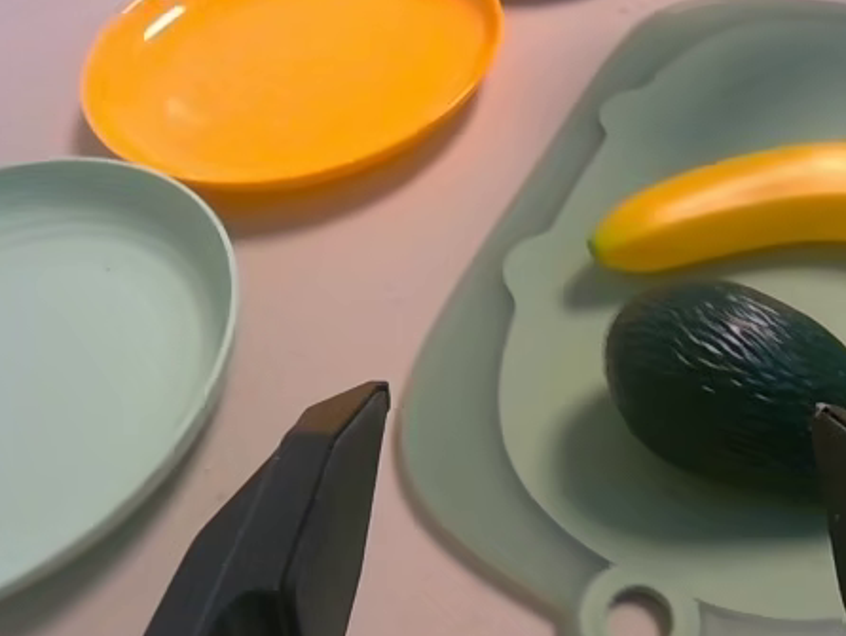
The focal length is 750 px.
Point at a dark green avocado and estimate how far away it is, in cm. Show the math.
Pixel: (721, 373)
Edges: (708, 474), (791, 308)
Apparent size = √((791 - 708)² + (474 - 308)²) = 186 px
Actual size ≈ 5.2 cm
Depth = focal length × actual size / apparent size = 750 × 5.2 / 186 = 21.0 cm
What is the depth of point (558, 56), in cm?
36.9
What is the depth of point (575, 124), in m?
0.339
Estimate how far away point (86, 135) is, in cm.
35.6
